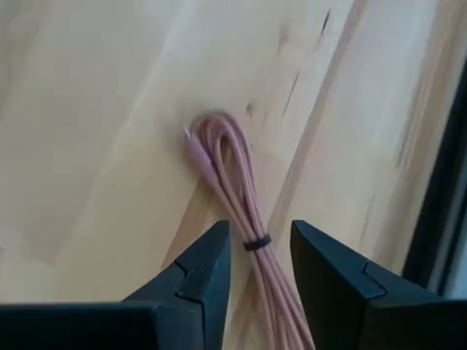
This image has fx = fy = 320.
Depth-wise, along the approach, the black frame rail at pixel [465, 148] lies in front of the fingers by 10.4 cm.
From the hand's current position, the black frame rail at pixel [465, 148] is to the right.
